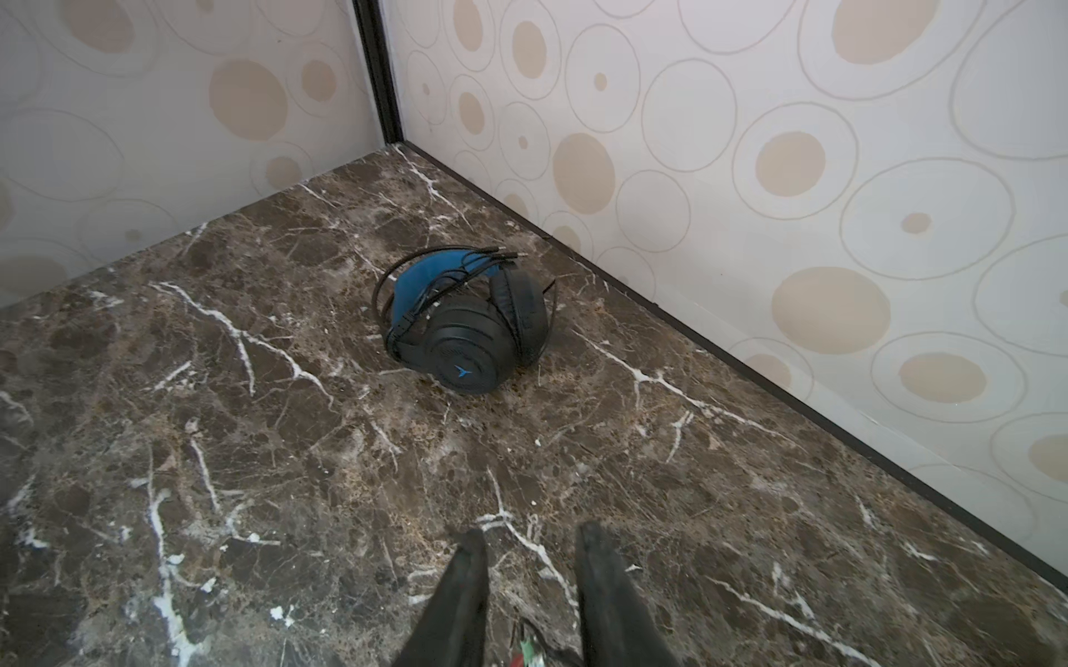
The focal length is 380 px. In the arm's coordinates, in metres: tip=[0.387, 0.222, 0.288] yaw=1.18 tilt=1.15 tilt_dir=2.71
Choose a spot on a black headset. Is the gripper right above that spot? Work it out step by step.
Black headset: at (468, 323)
Spot straight below the gripper: (501, 620)
Offset right in the image ≈ -0.044 m
Offset up in the image ≈ 0.208 m
Image right, in the arm's axes = (cos(yaw), sin(yaw)) = (cos(1.18), sin(1.18)) = (0.381, 0.925)
Image up, in the arm's axes = (-sin(yaw), cos(yaw)) = (-0.925, 0.381)
Move = offset right × image right + offset up × image up = -0.044 × (0.381, 0.925) + 0.208 × (-0.925, 0.381) = (-0.209, 0.039) m
Target = tip + move = (0.387, 0.222) + (-0.209, 0.039) = (0.178, 0.261) m
Length of the move = √((-0.209)² + 0.039²) = 0.213 m
Lined up (within 0.02 m)? 0.213 ≥ 0.02, so no
